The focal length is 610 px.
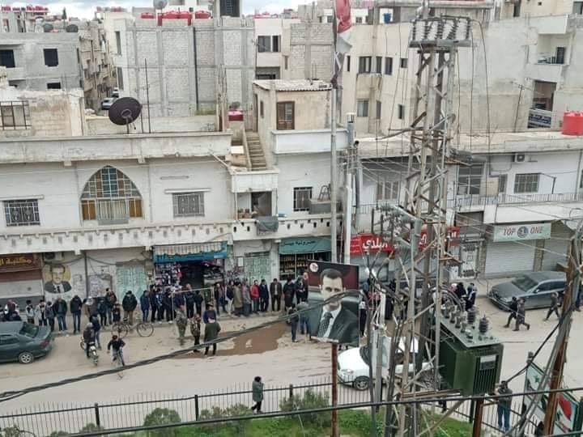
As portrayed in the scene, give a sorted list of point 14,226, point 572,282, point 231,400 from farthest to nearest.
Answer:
point 14,226
point 231,400
point 572,282

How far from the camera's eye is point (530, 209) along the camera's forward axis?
80.9 ft

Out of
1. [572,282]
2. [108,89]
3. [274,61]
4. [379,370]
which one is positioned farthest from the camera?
[108,89]

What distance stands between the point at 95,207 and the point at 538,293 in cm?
1662

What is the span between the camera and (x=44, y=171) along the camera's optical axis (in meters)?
21.3

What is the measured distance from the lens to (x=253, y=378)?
17.9 metres

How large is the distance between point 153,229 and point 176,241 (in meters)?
0.95

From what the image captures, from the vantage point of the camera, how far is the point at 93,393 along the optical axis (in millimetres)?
16917

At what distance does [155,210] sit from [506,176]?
14138 millimetres

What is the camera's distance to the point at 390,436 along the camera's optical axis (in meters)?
11.9

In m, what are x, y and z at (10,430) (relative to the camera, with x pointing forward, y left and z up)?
(13.59, 6.39, -4.84)

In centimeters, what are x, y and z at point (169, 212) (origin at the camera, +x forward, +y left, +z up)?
(2278, 460, 23)

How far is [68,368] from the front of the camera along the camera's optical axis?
18.5 m

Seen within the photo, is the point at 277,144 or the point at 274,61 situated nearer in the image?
the point at 277,144

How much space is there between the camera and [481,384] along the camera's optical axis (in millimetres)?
10476

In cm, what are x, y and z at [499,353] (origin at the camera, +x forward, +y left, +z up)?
(1039, -349, -227)

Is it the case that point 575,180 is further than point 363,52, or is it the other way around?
point 363,52

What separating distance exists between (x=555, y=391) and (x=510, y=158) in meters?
19.2

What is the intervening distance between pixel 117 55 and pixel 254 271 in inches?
791

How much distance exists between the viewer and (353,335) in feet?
46.5

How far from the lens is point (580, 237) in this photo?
8047 millimetres

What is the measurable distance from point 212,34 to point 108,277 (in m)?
18.9

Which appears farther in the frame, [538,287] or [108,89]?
[108,89]
